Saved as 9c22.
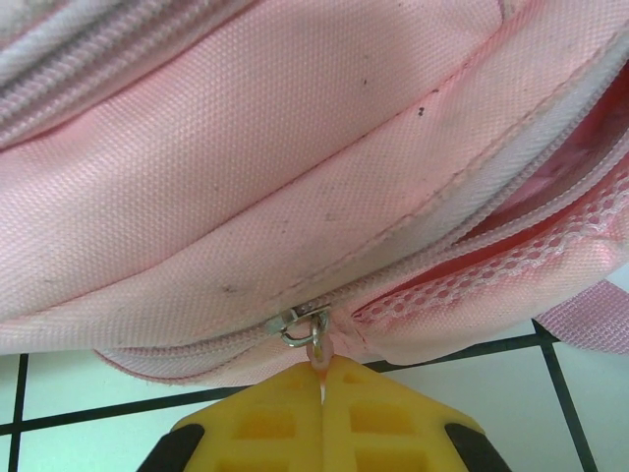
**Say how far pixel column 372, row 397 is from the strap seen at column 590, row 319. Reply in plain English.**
Straight-line distance, pixel column 372, row 397 to the strap seen at column 590, row 319: 9.5 cm.

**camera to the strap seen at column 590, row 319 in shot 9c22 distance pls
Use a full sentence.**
The depth of the strap seen at column 590, row 319 in shot 9c22 is 12.5 cm.

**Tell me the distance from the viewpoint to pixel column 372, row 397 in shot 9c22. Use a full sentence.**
Looking through the camera, pixel column 372, row 397 in shot 9c22 is about 7.2 cm away.

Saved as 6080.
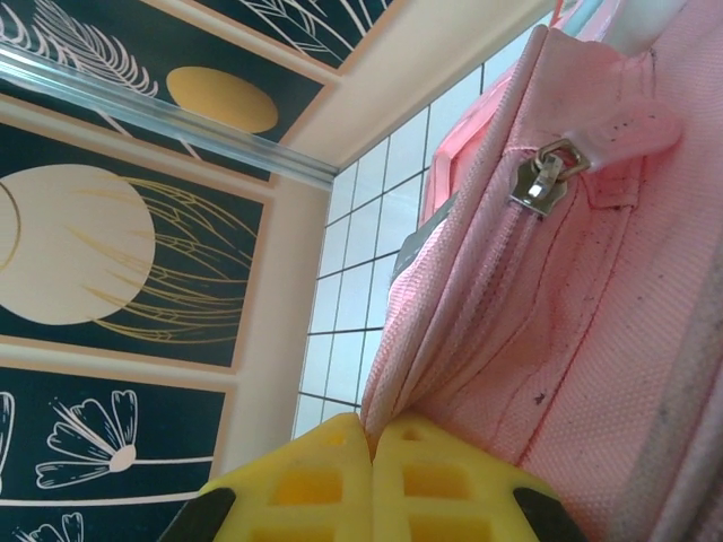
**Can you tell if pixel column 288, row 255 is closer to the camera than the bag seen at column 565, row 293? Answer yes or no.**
no

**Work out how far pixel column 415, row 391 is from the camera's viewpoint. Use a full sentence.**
In camera coordinates, pixel column 415, row 391 has a depth of 8.5 cm.

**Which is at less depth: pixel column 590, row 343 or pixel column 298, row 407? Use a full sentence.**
Comparing pixel column 590, row 343 with pixel column 298, row 407, the nearer to the camera is pixel column 590, row 343.

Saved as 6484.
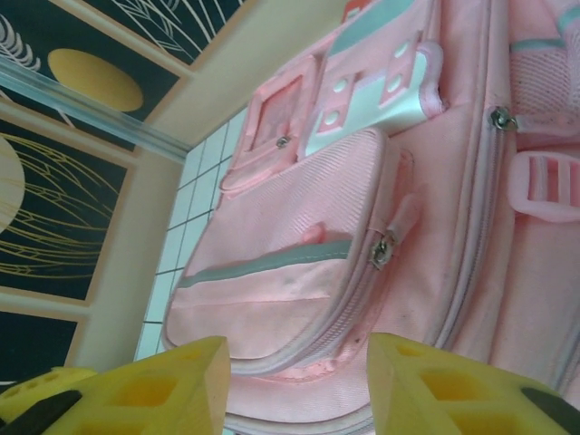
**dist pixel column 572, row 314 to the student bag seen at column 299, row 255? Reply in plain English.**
Straight-line distance, pixel column 572, row 314 to the student bag seen at column 299, row 255: 11.8 cm.

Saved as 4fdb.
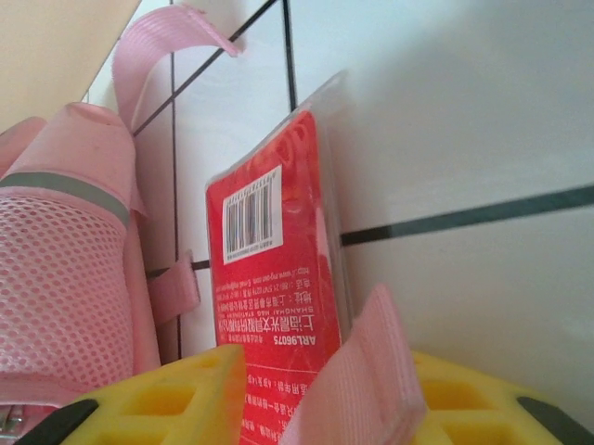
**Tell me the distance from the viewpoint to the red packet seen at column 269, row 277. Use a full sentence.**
The camera sees the red packet seen at column 269, row 277 at a depth of 12.2 cm.

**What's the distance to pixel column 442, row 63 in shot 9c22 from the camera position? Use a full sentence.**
The photo places pixel column 442, row 63 in shot 9c22 at a depth of 6.4 cm.

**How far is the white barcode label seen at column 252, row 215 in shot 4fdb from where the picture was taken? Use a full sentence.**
The camera's distance to the white barcode label seen at column 252, row 215 in shot 4fdb comes out to 13.2 cm.

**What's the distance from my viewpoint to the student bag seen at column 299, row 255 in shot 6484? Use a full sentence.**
The camera sees the student bag seen at column 299, row 255 in shot 6484 at a depth of 17.8 cm.

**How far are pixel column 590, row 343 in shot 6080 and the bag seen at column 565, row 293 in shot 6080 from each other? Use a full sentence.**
Between pixel column 590, row 343 in shot 6080 and the bag seen at column 565, row 293 in shot 6080, the distance is 1.3 cm.

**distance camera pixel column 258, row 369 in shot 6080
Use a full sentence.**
From the lens, pixel column 258, row 369 in shot 6080 is about 78.3 cm away.

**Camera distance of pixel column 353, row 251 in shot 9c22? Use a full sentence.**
The camera is separated from pixel column 353, row 251 in shot 9c22 by 7.2 cm.

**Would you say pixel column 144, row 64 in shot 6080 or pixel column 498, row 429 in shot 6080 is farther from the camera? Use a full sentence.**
Of the pair pixel column 144, row 64 in shot 6080 and pixel column 498, row 429 in shot 6080, the one farther out is pixel column 144, row 64 in shot 6080.

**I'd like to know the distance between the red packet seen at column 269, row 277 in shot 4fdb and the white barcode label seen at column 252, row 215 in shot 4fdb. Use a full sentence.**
Measured point to point, the red packet seen at column 269, row 277 in shot 4fdb and the white barcode label seen at column 252, row 215 in shot 4fdb are 2.4 cm apart.

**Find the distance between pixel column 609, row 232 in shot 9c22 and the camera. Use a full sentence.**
Relative to the camera, pixel column 609, row 232 in shot 9c22 sits at a depth of 8.6 cm.

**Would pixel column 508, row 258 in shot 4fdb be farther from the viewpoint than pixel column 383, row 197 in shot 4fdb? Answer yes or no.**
no

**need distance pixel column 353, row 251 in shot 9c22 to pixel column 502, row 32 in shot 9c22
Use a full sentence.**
distance from pixel column 353, row 251 in shot 9c22 to pixel column 502, row 32 in shot 9c22 is roughly 4.4 cm

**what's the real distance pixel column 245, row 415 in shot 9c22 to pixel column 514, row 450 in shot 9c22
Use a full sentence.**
Taking depth into account, pixel column 245, row 415 in shot 9c22 and pixel column 514, row 450 in shot 9c22 are 10.0 cm apart.

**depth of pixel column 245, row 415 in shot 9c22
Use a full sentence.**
Pixel column 245, row 415 in shot 9c22 appears at a camera distance of 6.8 cm.

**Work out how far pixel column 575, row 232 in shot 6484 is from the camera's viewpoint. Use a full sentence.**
Seen from the camera, pixel column 575, row 232 in shot 6484 lies at a depth of 15.8 cm.

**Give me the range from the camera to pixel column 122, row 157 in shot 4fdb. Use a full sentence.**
The camera's distance to pixel column 122, row 157 in shot 4fdb comes out to 18.2 cm.

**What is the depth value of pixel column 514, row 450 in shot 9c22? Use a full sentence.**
The camera is separated from pixel column 514, row 450 in shot 9c22 by 12.2 cm.

